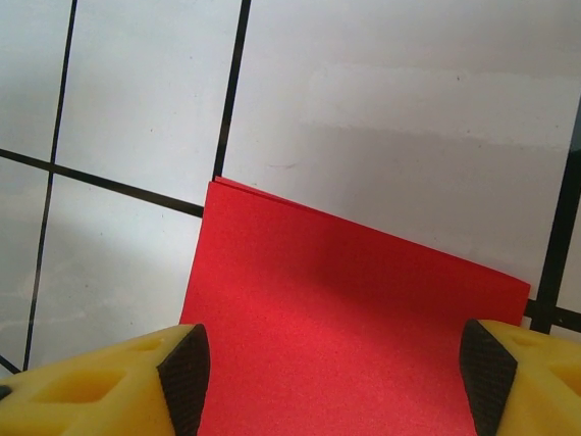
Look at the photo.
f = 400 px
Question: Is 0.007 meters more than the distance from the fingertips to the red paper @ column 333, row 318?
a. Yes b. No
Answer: b.

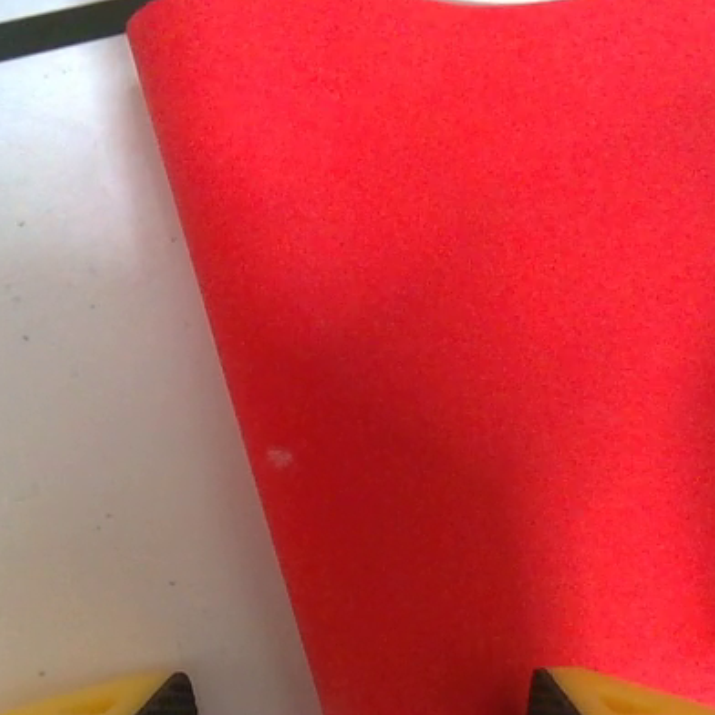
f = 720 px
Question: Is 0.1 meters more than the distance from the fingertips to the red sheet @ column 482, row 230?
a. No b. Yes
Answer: b.

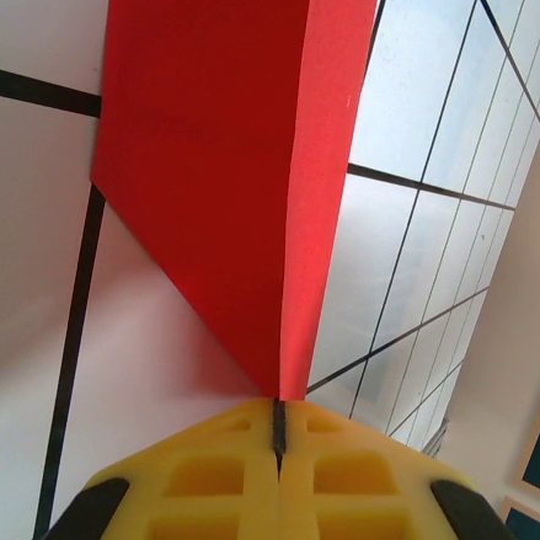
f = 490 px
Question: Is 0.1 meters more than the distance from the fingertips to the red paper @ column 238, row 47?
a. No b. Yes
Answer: b.

